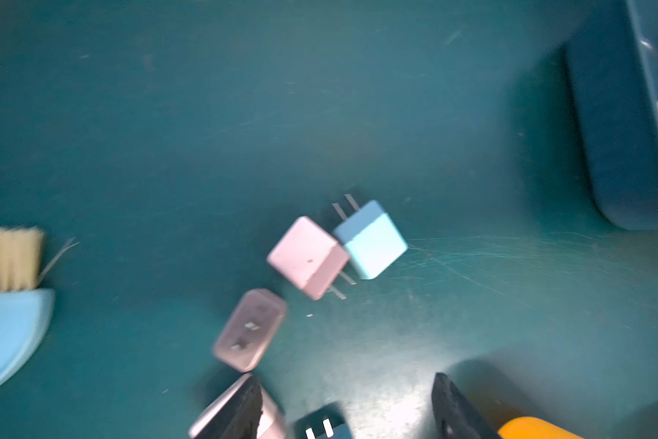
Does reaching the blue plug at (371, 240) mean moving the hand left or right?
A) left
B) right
B
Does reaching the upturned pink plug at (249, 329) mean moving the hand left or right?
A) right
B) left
B
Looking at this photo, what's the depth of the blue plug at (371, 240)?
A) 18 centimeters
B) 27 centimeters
A
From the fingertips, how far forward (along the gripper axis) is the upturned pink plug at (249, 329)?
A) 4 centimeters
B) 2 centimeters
A
